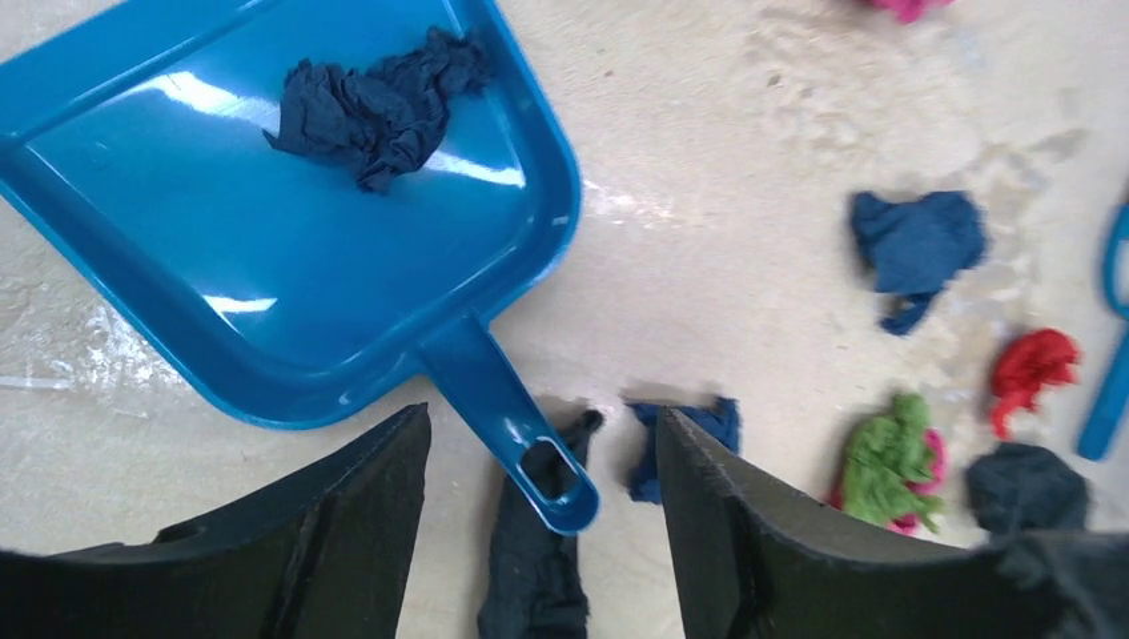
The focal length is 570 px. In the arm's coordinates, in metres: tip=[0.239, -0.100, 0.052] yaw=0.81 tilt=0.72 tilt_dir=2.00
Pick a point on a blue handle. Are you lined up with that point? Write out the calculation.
Blue handle: pixel (471, 373)
Where the gripper would land if it went straight down: (519, 390)
Gap right in the picture ~ -0.013 m
Gap up in the picture ~ 0.005 m
Picture right, in the arm's axes = (cos(yaw), sin(yaw)) = (cos(0.81), sin(0.81)) = (0.689, 0.724)
Picture up, in the arm's axes = (-sin(yaw), cos(yaw)) = (-0.724, 0.689)
Move = gap right * picture right + gap up * picture up = -0.013 * (0.689, 0.724) + 0.005 * (-0.724, 0.689) = (-0.013, -0.006) m
Target = tip + move = (0.239, -0.100) + (-0.013, -0.006) = (0.226, -0.106) m
Length of the move = sqrt((-0.013)**2 + (-0.006)**2) = 0.014 m
Lined up (within 0.02 m)? 0.014 < 0.02, so yes
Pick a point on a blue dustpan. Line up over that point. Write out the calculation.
Blue dustpan: pixel (312, 289)
Where the gripper would land if it went straight down: (519, 390)
Gap right in the picture ~ -0.057 m
Gap up in the picture ~ 0.030 m
Picture right, in the arm's axes = (cos(yaw), sin(yaw)) = (cos(0.81), sin(0.81)) = (0.689, 0.724)
Picture up, in the arm's axes = (-sin(yaw), cos(yaw)) = (-0.724, 0.689)
Move = gap right * picture right + gap up * picture up = -0.057 * (0.689, 0.724) + 0.030 * (-0.724, 0.689) = (-0.061, -0.021) m
Target = tip + move = (0.239, -0.100) + (-0.061, -0.021) = (0.178, -0.121) m
Length of the move = sqrt((-0.061)**2 + (-0.021)**2) = 0.065 m
Lined up before moving (within 0.02 m)? 0.065 >= 0.02, so no
